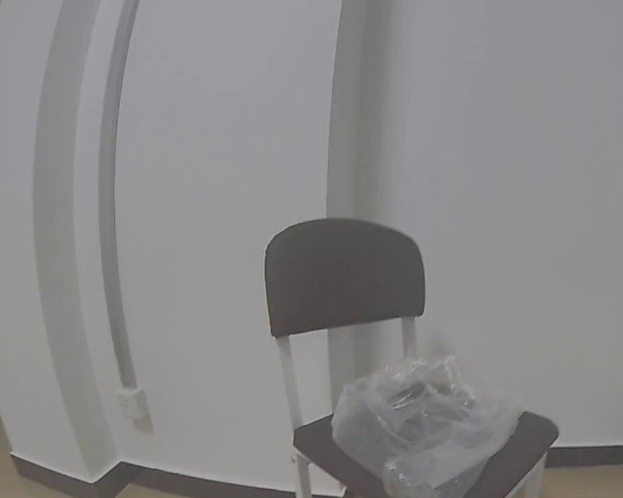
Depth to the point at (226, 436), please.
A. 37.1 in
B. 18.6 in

A. 37.1 in

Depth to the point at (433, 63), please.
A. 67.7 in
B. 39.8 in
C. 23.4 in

B. 39.8 in

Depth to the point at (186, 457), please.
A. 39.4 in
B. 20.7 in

A. 39.4 in

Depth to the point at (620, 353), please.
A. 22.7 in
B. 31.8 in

B. 31.8 in

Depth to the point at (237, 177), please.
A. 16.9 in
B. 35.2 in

B. 35.2 in

